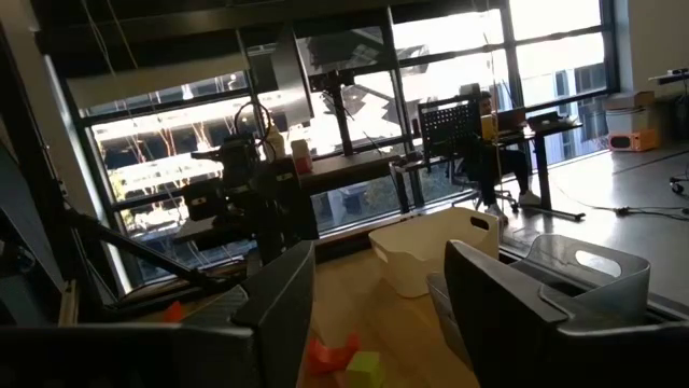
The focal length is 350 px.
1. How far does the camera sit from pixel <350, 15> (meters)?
3.41 meters.
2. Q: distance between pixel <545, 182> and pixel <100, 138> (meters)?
4.08 meters.
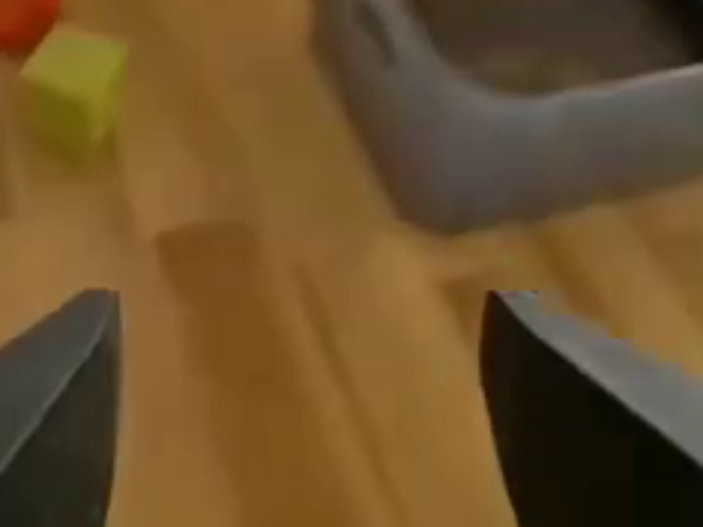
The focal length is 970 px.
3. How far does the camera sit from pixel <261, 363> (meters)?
0.32 meters.
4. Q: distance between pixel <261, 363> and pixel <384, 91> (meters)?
0.11 meters.
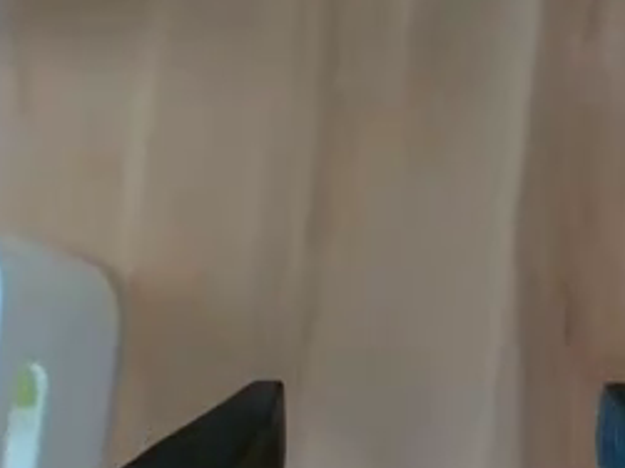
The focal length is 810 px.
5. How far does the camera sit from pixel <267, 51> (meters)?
0.30 meters.
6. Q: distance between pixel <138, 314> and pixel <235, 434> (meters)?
0.22 meters.
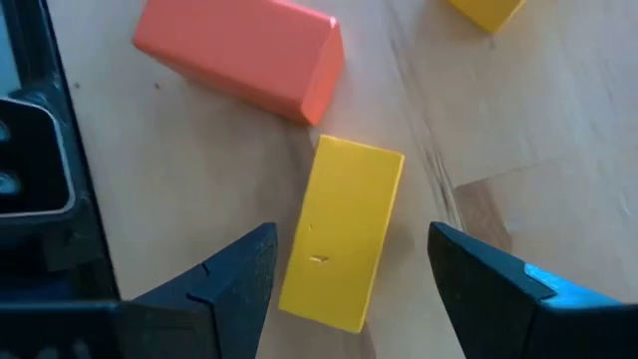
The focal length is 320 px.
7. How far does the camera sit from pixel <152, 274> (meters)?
0.13 meters.
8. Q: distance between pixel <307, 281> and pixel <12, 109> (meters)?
0.12 meters.
